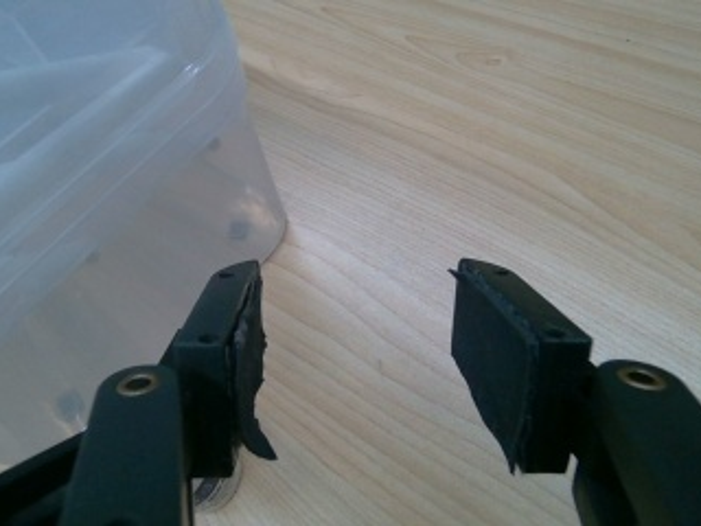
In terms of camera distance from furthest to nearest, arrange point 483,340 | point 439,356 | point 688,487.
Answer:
point 439,356, point 483,340, point 688,487

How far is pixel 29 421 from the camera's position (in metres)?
0.213

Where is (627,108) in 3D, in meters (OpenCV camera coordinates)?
(0.149, -0.083, 0.266)

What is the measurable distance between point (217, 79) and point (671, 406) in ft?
0.504

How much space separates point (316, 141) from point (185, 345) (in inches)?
9.04

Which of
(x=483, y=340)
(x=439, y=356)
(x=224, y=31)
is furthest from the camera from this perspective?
(x=439, y=356)

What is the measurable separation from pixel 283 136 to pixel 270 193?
0.075 meters

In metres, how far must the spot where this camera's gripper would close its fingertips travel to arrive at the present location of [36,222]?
0.095

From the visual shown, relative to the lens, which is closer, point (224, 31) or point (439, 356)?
point (224, 31)

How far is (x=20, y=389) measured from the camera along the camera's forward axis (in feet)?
0.713

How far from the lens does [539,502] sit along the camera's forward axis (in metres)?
0.177

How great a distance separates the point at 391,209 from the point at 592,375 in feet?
0.614

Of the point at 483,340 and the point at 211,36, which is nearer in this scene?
the point at 483,340

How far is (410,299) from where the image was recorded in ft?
0.738

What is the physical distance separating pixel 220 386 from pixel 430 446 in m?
0.142

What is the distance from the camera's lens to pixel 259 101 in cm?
30.8

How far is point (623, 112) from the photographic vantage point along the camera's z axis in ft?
0.867

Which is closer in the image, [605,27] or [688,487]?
[688,487]

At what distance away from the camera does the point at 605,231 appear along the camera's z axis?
0.230 m

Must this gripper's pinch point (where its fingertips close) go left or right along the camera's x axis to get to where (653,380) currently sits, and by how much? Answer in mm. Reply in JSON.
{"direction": "right", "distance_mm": 41}

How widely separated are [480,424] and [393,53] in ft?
0.775

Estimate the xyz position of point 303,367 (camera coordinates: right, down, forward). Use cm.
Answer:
(-2.2, 4.7, 21.5)

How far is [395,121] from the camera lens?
283mm

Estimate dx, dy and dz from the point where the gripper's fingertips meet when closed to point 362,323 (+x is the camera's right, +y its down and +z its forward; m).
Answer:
(0.004, 0.021, 0.109)

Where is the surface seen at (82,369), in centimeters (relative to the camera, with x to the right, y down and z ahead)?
(-13.1, 5.2, 22.3)

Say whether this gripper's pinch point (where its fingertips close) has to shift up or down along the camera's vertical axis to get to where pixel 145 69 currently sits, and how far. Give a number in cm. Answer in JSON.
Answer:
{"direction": "up", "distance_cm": 6.6}

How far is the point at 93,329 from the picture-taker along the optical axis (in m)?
0.222
